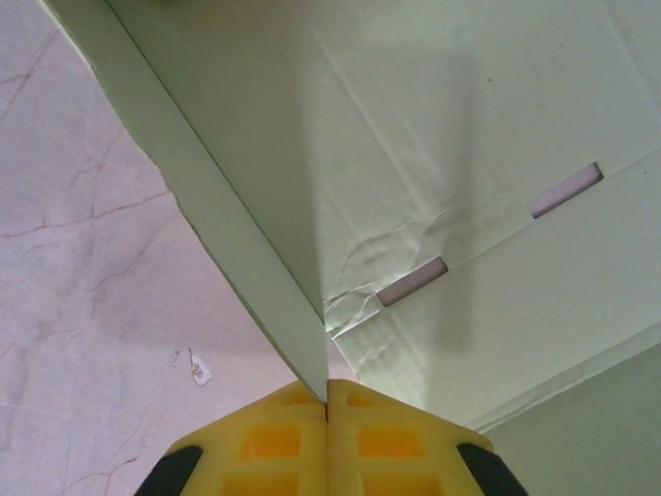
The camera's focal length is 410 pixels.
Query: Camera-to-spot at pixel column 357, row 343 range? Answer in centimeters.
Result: 11.4
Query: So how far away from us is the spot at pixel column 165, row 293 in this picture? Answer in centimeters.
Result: 11.5
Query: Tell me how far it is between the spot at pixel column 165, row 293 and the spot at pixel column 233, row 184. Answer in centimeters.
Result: 3.7
